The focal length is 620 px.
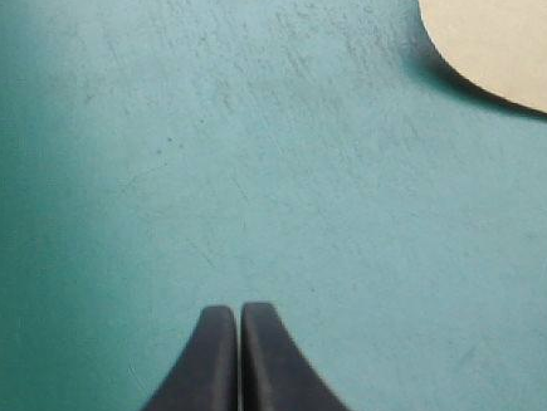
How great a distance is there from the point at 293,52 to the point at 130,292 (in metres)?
0.249

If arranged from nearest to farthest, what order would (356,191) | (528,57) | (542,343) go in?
(542,343)
(356,191)
(528,57)

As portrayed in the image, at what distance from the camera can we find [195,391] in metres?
0.085

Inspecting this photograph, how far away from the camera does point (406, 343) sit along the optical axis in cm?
36.9

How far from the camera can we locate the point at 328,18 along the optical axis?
0.543 metres

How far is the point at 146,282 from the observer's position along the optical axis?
385mm

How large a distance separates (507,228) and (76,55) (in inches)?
14.00

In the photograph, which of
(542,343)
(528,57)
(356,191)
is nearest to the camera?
(542,343)

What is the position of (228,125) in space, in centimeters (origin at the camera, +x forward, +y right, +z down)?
(46.5, -3.4, -6.1)

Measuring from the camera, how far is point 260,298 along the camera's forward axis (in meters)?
0.381

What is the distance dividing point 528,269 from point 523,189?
0.211 feet

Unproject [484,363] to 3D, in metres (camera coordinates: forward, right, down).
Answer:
(0.364, 0.118, 0.089)

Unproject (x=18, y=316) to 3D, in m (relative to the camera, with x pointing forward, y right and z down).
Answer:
(0.369, -0.153, 0.067)

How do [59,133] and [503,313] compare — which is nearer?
[503,313]

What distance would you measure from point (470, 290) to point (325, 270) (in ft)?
0.289

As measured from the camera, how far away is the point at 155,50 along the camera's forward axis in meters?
0.512

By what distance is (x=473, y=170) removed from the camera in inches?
17.60

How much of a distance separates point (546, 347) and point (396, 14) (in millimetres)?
307

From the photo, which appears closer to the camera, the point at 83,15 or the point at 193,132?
the point at 193,132

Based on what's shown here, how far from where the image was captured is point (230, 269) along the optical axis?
1.287 ft

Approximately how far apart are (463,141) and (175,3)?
27.7cm

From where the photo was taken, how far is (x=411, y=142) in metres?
0.460

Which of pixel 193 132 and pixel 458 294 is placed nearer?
pixel 458 294
